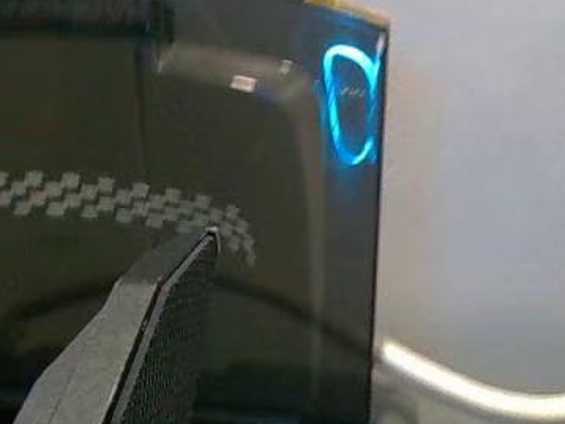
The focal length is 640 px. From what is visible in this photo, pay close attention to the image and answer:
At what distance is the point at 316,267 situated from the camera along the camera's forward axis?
37.8 cm

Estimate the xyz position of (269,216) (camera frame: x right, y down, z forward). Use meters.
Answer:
(-0.007, 0.002, 0.381)

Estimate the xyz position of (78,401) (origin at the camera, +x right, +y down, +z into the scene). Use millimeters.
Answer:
(-23, 21, 76)

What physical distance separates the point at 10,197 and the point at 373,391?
0.846 feet

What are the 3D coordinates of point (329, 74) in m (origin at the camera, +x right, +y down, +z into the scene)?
(0.027, -0.080, 0.364)

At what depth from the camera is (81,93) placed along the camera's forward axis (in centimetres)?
39.3

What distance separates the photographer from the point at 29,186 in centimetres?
41.2

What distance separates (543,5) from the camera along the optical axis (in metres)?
0.50

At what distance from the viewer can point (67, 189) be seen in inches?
16.03

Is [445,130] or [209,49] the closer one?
[209,49]

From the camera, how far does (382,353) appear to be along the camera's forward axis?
388mm

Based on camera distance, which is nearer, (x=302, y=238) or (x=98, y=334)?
(x=98, y=334)

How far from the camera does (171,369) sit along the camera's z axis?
9.0 cm

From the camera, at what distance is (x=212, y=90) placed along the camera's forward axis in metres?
0.38

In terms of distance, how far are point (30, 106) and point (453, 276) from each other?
34.5cm

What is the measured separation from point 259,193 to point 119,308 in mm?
292

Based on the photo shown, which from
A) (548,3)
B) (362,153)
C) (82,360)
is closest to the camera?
(82,360)

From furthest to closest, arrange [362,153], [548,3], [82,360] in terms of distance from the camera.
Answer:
[548,3], [362,153], [82,360]

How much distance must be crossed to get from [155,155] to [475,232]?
278 millimetres

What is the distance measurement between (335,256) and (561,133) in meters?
0.25

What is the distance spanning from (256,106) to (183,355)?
0.948 ft

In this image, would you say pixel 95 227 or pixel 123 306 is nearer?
pixel 123 306

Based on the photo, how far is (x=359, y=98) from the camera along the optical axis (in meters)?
0.36
